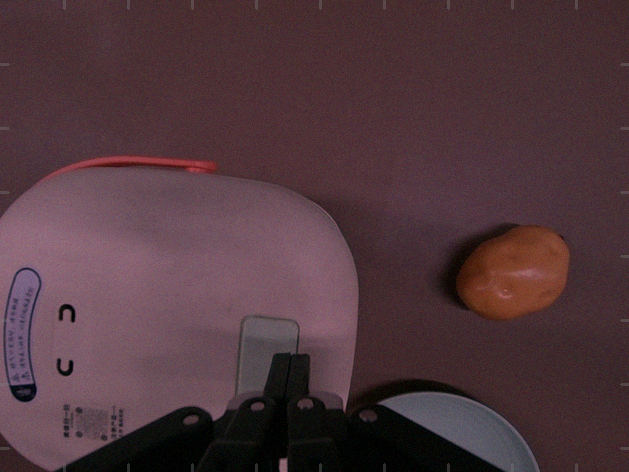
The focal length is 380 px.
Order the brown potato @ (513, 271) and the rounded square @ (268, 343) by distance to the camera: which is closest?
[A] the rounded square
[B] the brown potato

[A]

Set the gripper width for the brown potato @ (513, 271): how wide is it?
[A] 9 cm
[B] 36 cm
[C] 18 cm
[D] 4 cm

[A]

